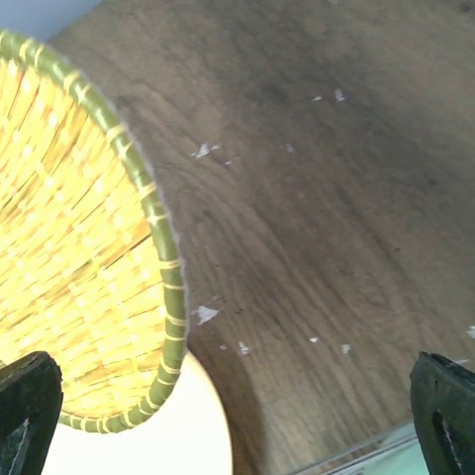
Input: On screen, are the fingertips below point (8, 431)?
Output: No.
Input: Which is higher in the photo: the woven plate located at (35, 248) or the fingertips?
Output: The woven plate located at (35, 248).
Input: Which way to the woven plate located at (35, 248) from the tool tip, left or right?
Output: Left.
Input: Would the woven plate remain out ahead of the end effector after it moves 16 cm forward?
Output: No.
